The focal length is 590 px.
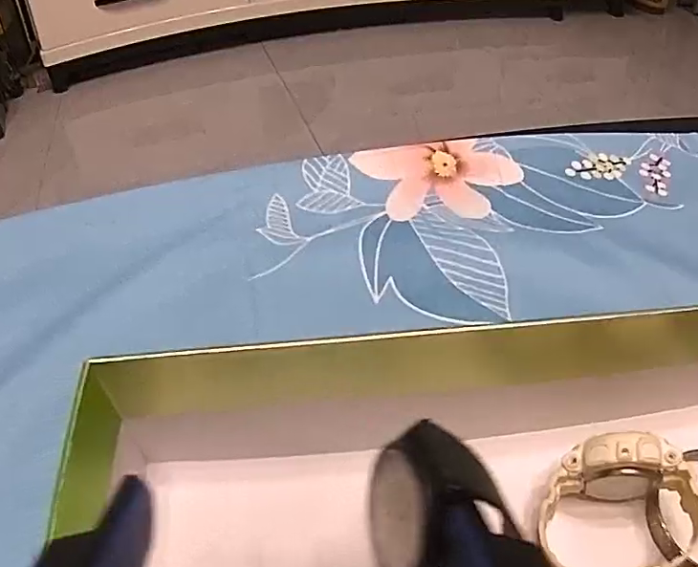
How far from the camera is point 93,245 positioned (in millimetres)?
331

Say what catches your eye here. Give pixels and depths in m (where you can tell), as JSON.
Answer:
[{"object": "cream watch", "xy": [615, 507], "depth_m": 0.214}, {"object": "green-rimmed box", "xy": [486, 339], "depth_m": 0.193}, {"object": "black watch", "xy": [410, 523]}]

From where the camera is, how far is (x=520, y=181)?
1.244 ft

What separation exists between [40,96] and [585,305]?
1.71 m

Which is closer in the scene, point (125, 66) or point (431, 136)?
point (431, 136)

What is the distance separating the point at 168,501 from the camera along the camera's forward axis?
21.9 centimetres

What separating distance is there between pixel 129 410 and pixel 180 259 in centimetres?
13.8

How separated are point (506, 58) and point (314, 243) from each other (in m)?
1.50

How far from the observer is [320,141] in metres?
1.27

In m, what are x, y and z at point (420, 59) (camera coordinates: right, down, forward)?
(0.209, -0.632, 1.570)

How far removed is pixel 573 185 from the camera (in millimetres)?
378

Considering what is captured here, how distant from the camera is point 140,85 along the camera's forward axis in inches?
59.33

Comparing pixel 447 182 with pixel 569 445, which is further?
pixel 447 182

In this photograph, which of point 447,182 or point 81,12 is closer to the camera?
point 447,182

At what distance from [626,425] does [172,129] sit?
50.77 inches

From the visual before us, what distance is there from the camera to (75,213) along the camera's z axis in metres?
0.35

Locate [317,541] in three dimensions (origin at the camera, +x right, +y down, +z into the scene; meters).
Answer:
(-0.011, 0.098, 0.209)

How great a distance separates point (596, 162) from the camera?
39.7cm
